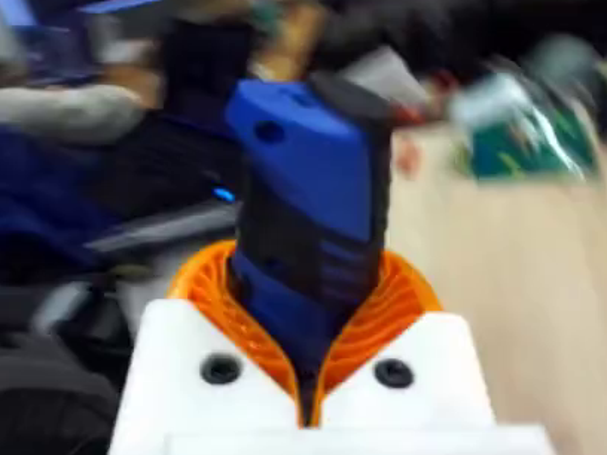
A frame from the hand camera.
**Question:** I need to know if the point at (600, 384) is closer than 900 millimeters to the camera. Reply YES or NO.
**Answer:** YES.

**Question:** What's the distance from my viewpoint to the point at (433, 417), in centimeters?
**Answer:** Maybe 13.0 centimeters.

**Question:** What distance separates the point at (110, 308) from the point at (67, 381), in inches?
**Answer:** Straight line: 5.1 inches.

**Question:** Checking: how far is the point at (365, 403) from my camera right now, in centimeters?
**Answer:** 13.3 centimeters from the camera.

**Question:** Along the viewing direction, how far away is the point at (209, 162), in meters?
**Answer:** 1.042 meters or so.

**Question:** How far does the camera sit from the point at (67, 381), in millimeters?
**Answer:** I'd estimate 542 millimeters.

